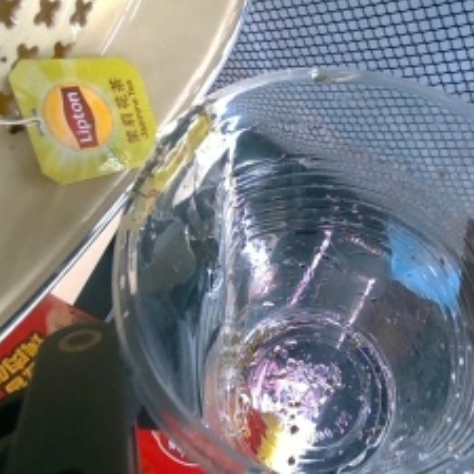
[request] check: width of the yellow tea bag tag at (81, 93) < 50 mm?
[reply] yes
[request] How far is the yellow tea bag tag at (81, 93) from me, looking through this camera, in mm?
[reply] 112
